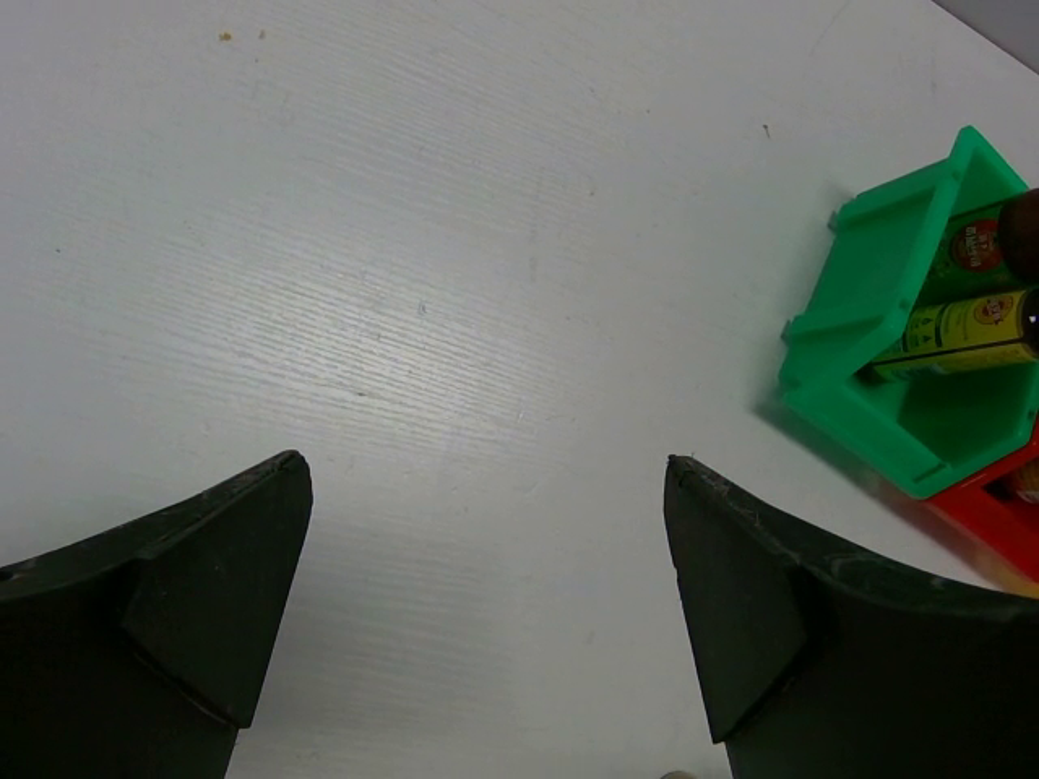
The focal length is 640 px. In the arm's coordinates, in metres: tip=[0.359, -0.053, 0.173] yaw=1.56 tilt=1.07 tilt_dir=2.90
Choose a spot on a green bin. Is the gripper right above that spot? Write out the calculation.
Green bin: at (929, 430)
Spot straight below the gripper: (362, 475)
Offset right in the picture: about 0.350 m
Offset up in the picture: about 0.031 m
Picture right, in the arm's axes = (cos(yaw), sin(yaw)) = (cos(1.56), sin(1.56)) = (0.011, 1.000)
Picture up, in the arm's axes = (-sin(yaw), cos(yaw)) = (-1.000, 0.011)
Move = offset right * picture right + offset up * picture up = 0.350 * (0.011, 1.000) + 0.031 * (-1.000, 0.011) = (-0.027, 0.350) m
New position = tip + move = (0.359, -0.053) + (-0.027, 0.350) = (0.332, 0.297) m
Distance to move = sqrt((-0.027)^2 + 0.350^2) = 0.351 m
Lined up (within 0.02 m)? 0.351 >= 0.02, so no
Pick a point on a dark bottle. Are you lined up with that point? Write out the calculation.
Dark bottle: at (991, 244)
Spot straight below the gripper: (362, 475)
Offset right in the picture: about 0.326 m
Offset up in the picture: about 0.130 m
Picture right, in the arm's axes = (cos(yaw), sin(yaw)) = (cos(1.56), sin(1.56)) = (0.011, 1.000)
Picture up, in the arm's axes = (-sin(yaw), cos(yaw)) = (-1.000, 0.011)
Move = offset right * picture right + offset up * picture up = 0.326 * (0.011, 1.000) + 0.130 * (-1.000, 0.011) = (-0.126, 0.327) m
New position = tip + move = (0.359, -0.053) + (-0.126, 0.327) = (0.233, 0.274) m
Distance to move = sqrt((-0.126)^2 + 0.327^2) = 0.350 m
Lined up (within 0.02 m)? 0.350 >= 0.02, so no
